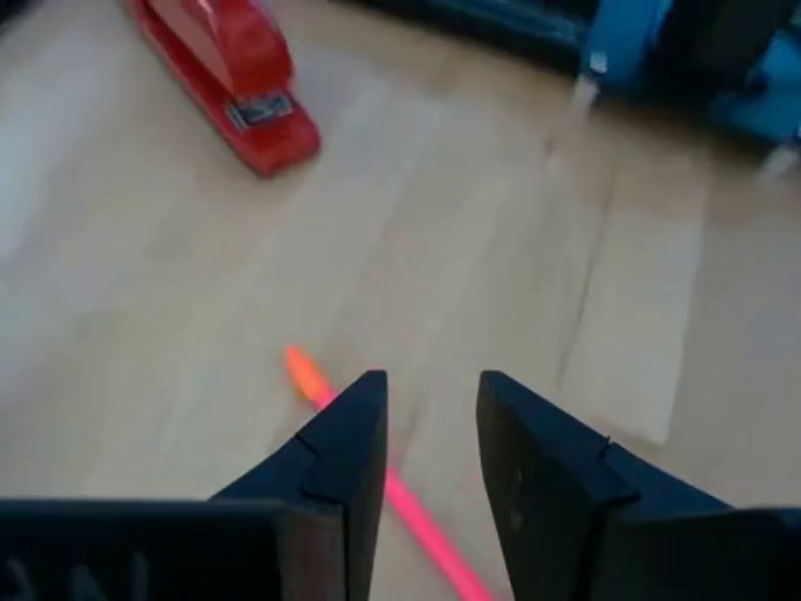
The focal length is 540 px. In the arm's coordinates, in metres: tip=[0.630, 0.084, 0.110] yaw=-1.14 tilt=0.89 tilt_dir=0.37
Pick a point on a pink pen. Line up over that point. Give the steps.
Pink pen: at (304, 373)
Going straight down, the gripper lands at: (393, 499)
Offset right in the picture ≈ -0.036 m
Offset up in the picture ≈ 0.047 m
Picture right, in the arm's axes = (cos(yaw), sin(yaw)) = (cos(-1.14), sin(-1.14)) = (0.418, -0.909)
Picture up, in the arm's axes = (-sin(yaw), cos(yaw)) = (0.909, 0.418)
Move = offset right * picture right + offset up * picture up = -0.036 * (0.418, -0.909) + 0.047 * (0.909, 0.418) = (0.028, 0.052) m
Target = tip + move = (0.630, 0.084) + (0.028, 0.052) = (0.658, 0.136) m
Distance to move = sqrt(0.028^2 + 0.052^2) = 0.059 m
Lined up already (within 0.02 m)? 0.059 >= 0.02, so no
